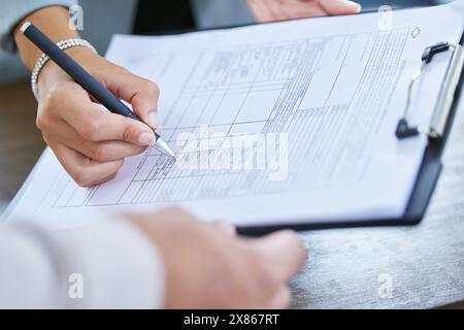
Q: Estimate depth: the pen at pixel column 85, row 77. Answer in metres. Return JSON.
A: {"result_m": 0.660}
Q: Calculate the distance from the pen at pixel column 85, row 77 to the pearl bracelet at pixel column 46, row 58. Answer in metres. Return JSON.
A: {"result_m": 0.060}
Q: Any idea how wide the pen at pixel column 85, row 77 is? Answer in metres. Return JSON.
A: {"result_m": 0.009}
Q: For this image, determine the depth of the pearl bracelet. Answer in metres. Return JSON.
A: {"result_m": 0.704}
